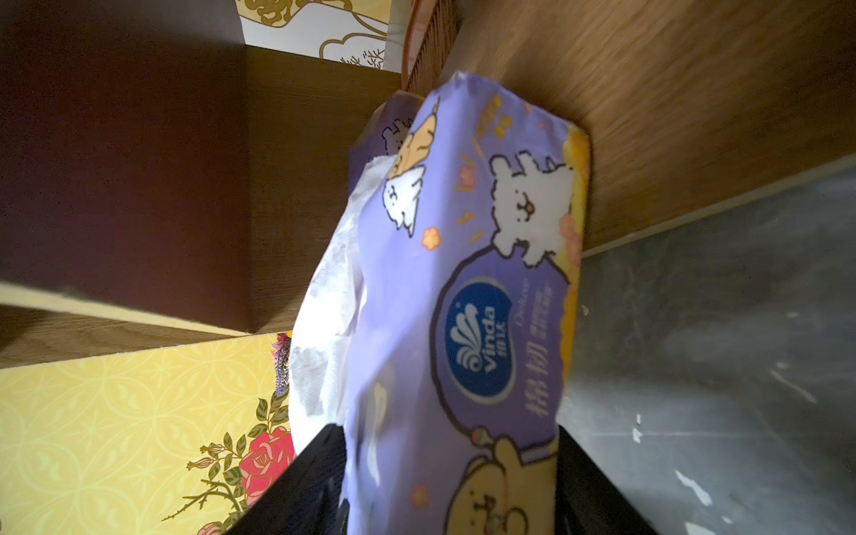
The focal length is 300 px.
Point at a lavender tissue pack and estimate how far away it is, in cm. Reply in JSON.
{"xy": [471, 225], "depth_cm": 8.2}
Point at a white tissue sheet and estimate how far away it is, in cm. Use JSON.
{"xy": [325, 326], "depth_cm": 12.8}
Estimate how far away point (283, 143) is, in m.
0.287
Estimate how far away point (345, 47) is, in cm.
45.9
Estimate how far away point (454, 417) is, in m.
0.071
